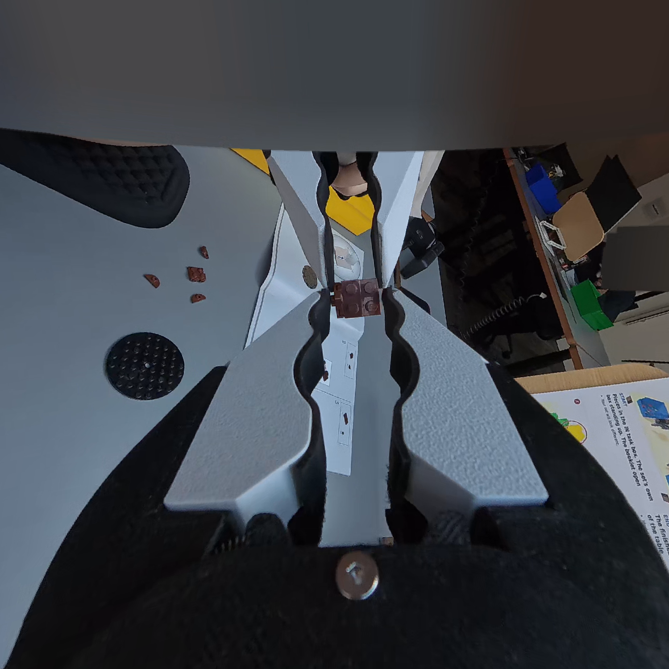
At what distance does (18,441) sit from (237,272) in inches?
10.01

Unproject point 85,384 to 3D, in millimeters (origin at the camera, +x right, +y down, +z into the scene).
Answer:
(-201, 39, 314)

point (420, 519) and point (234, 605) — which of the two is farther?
point (420, 519)

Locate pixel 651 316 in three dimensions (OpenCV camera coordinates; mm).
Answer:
(3568, -221, 3718)

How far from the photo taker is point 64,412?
0.300m

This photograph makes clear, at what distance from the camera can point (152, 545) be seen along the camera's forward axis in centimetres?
6.1

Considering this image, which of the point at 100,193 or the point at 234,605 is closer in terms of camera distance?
the point at 234,605

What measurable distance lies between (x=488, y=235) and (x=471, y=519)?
2.774 metres

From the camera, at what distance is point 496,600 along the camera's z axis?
4.7 cm

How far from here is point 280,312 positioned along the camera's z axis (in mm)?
474

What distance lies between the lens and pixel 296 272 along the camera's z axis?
51.0 centimetres

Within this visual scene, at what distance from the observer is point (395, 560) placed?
52mm

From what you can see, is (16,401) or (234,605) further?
(16,401)

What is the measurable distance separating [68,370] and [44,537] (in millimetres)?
119

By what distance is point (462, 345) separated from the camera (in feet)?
0.327

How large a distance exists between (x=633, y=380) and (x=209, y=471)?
1.719 ft

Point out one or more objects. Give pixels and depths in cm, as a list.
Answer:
- open booklet (342, 430): 47.8 cm
- studded brown plates (359, 298): 14.2 cm
- black round studded plate (144, 365): 34.6 cm

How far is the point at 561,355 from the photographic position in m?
1.910
